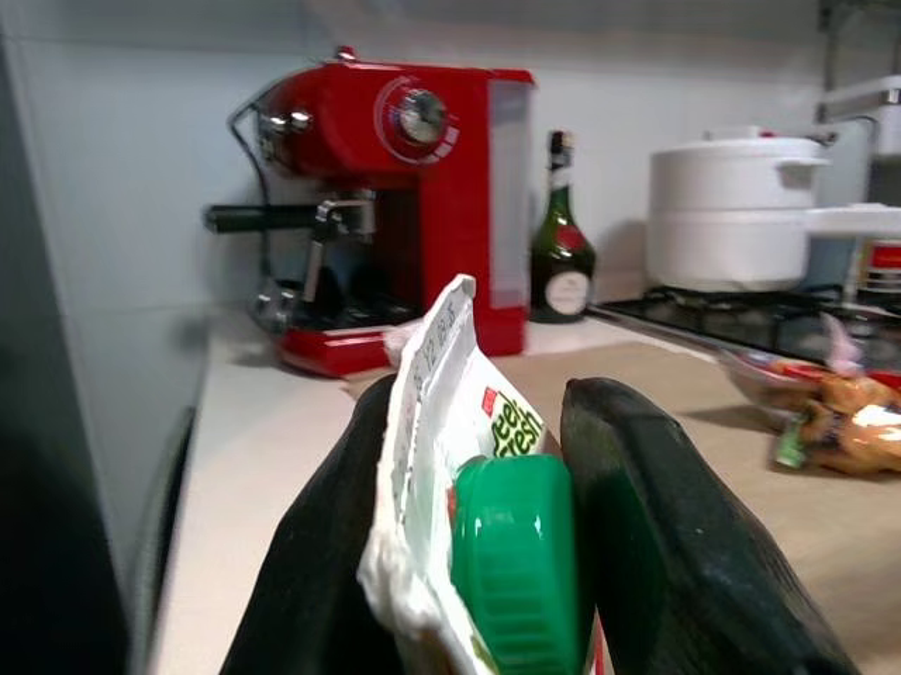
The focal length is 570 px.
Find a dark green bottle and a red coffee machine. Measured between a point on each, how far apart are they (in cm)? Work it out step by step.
Dark green bottle: at (561, 249), depth ≈ 70.3 cm
Red coffee machine: at (414, 151), depth ≈ 49.0 cm
Gap in the image plane ≈ 17.3 cm
Depth gap = 70.3 - 49.0 = 21.3 cm
Straight-line distance = √(gap in the image plane² + depth gap²) = √(17.3² + 21.3²) = 27.4 cm
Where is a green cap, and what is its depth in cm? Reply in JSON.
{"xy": [514, 568], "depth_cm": 6.5}
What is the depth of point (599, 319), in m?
0.730
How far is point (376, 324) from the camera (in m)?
0.522
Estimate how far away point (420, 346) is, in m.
0.082
